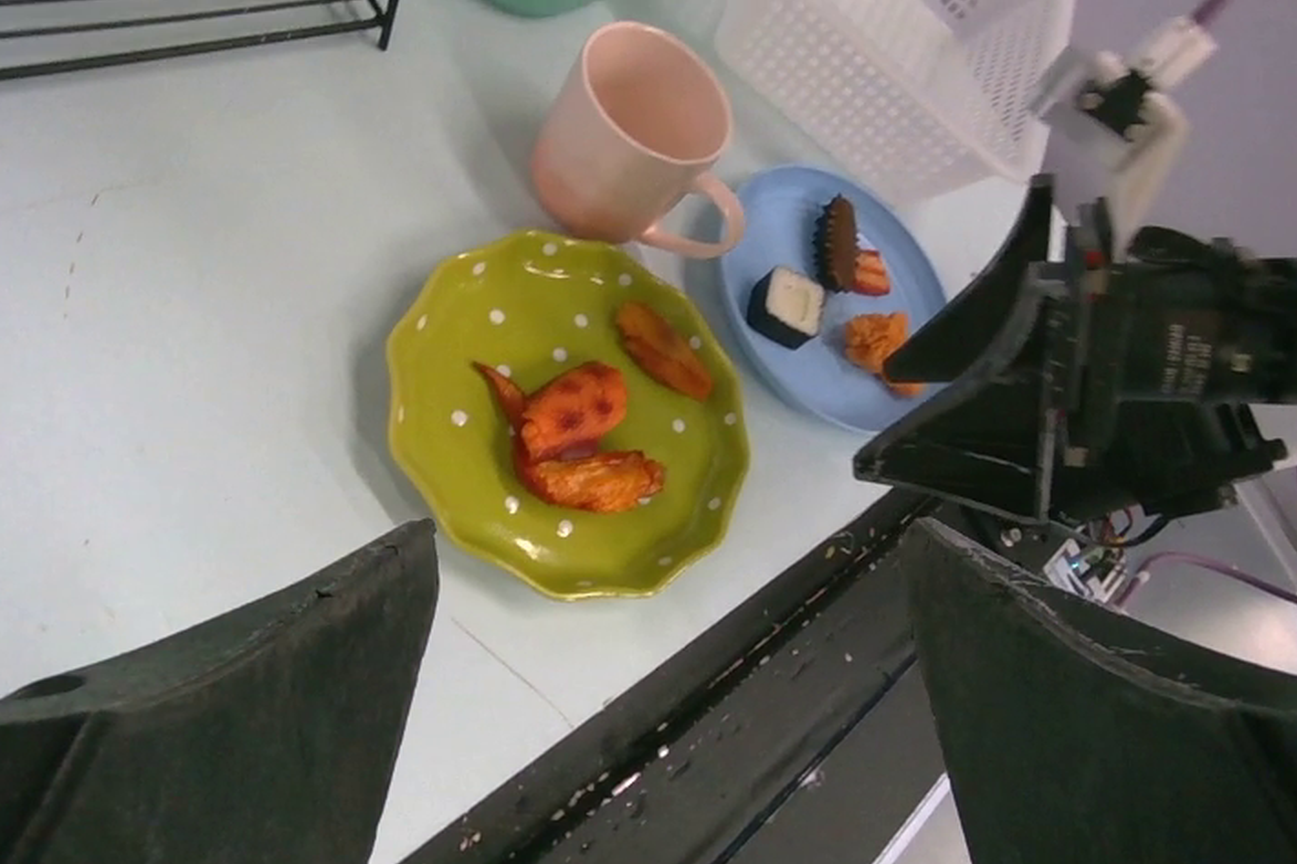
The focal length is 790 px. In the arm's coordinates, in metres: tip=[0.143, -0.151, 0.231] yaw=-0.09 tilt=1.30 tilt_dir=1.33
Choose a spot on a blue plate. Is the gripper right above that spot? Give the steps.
Blue plate: at (813, 377)
Where the gripper would land: (416, 656)
Gap right in the image ≈ 0.227 m
Gap up in the image ≈ 0.185 m
Image right, in the arm's axes = (cos(yaw), sin(yaw)) = (cos(-0.09), sin(-0.09)) = (0.996, -0.090)
Image up, in the arm's axes = (-sin(yaw), cos(yaw)) = (0.090, 0.996)
Move = gap right × image right + gap up × image up = 0.227 × (0.996, -0.090) + 0.185 × (0.090, 0.996) = (0.243, 0.164) m
Target = tip + move = (0.143, -0.151) + (0.243, 0.164) = (0.386, 0.013) m
Distance to move = √(0.243² + 0.164²) = 0.293 m
Lined up (within 0.02 m)? 0.293 ≥ 0.02, so no
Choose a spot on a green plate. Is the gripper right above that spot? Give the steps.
Green plate: at (517, 304)
Where the gripper would land: (416, 656)
Gap right in the image ≈ 0.029 m
Gap up in the image ≈ 0.178 m
Image right, in the arm's axes = (cos(yaw), sin(yaw)) = (cos(-0.09), sin(-0.09)) = (0.996, -0.090)
Image up, in the arm's axes = (-sin(yaw), cos(yaw)) = (0.090, 0.996)
Move = gap right × image right + gap up × image up = 0.029 × (0.996, -0.090) + 0.178 × (0.090, 0.996) = (0.045, 0.175) m
Target = tip + move = (0.143, -0.151) + (0.045, 0.175) = (0.188, 0.024) m
Distance to move = √(0.045² + 0.175²) = 0.181 m
Lined up (within 0.02 m)? 0.181 ≥ 0.02, so no
